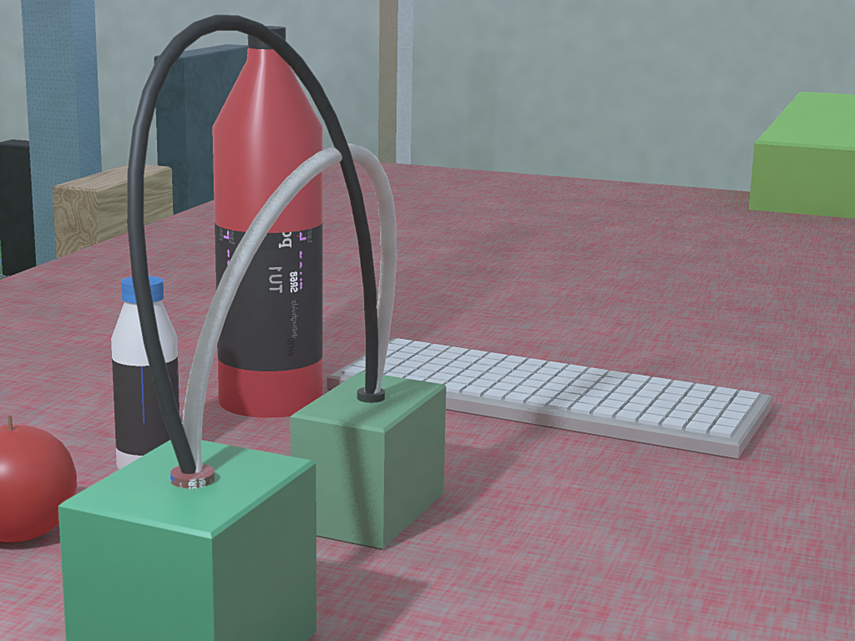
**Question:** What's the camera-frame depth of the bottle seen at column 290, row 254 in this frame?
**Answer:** roughly 1123 mm

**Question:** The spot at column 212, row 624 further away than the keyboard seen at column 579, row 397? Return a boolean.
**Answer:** false

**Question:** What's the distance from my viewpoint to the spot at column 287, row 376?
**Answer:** roughly 1150 mm

